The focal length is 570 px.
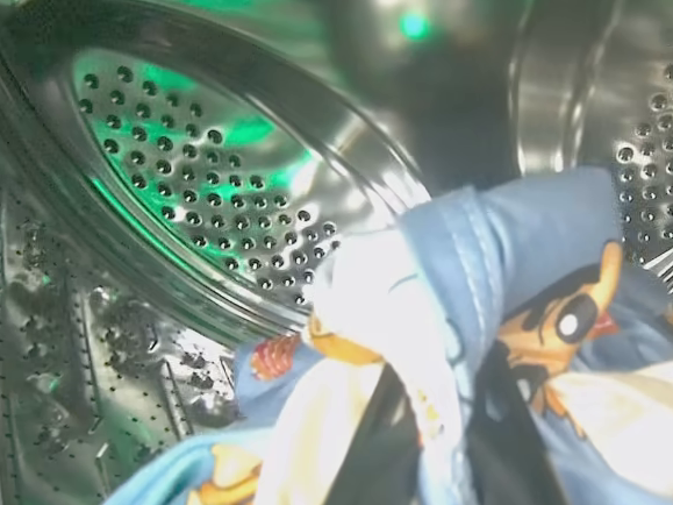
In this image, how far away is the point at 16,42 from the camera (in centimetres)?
36.4

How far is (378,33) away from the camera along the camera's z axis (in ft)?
1.100

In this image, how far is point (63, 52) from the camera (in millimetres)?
372

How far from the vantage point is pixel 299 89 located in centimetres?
36.5

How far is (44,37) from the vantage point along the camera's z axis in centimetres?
37.0

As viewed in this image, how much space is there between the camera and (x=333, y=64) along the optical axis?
1.157ft

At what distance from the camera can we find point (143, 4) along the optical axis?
0.352m

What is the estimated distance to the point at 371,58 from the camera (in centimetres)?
34.4

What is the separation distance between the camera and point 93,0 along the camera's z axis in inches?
13.87
